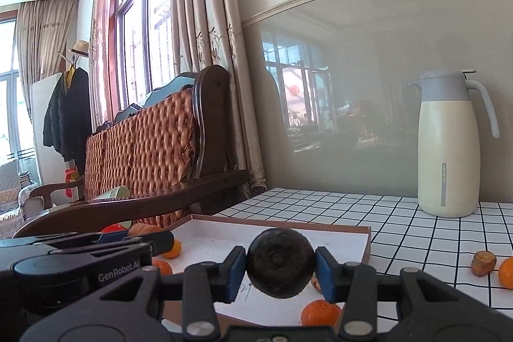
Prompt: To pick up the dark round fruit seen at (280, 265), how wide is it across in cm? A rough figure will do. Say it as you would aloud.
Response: Three centimetres.

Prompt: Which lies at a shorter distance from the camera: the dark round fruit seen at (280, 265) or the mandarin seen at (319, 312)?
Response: The dark round fruit.

